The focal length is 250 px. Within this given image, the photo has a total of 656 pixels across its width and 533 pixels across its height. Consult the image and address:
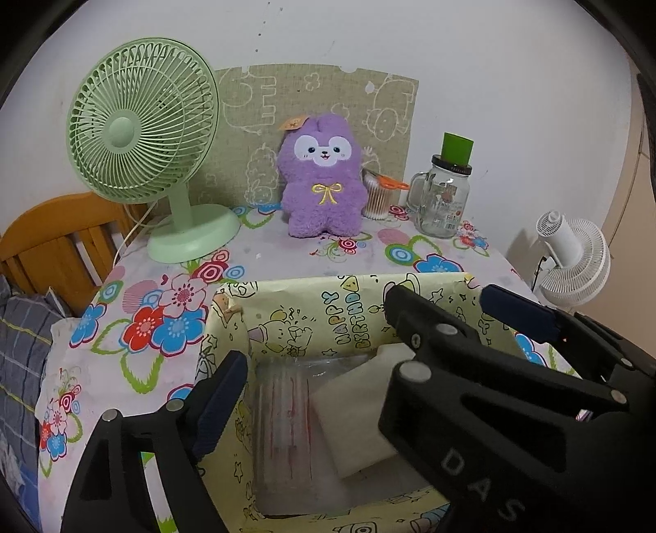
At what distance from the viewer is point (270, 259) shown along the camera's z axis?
342 millimetres

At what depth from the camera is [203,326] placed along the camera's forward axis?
24.7 cm

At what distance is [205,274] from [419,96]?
1.618 feet

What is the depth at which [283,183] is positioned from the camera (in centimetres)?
45.9

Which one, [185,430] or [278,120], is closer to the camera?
[185,430]

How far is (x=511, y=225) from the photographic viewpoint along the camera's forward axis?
599 millimetres

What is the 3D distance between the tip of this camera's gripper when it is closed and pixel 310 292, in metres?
0.047

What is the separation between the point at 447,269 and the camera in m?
0.351

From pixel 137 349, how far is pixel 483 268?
0.497m

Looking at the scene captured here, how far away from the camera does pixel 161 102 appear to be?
0.157 metres

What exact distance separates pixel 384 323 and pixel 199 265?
271 mm

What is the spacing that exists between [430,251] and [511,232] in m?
0.469

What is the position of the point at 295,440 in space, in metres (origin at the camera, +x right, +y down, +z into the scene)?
(-0.026, 0.116, 0.163)

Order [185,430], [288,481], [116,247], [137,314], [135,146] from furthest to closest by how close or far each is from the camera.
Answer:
[116,247], [137,314], [135,146], [288,481], [185,430]

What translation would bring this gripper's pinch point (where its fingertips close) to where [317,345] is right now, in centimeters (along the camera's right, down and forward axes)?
(-1.0, 1.2, 6.5)

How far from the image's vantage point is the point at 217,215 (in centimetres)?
39.2

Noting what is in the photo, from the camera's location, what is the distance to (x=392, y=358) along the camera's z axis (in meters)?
0.167

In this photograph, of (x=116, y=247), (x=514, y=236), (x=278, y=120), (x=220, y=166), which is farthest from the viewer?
(x=514, y=236)

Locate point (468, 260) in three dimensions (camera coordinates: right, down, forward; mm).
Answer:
(228, -43, 374)

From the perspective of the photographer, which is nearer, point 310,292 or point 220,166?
point 310,292

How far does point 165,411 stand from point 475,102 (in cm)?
64.9

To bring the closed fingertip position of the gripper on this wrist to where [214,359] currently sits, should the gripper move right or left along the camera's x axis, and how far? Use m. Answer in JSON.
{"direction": "left", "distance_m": 0.062}

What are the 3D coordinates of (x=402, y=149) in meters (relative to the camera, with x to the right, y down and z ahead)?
(0.145, -0.277, 0.441)

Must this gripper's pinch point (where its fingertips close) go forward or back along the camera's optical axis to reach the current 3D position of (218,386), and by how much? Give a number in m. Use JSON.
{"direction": "back", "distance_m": 0.047}

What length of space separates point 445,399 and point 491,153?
640mm

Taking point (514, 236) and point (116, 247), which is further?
point (514, 236)

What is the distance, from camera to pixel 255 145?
0.400 m
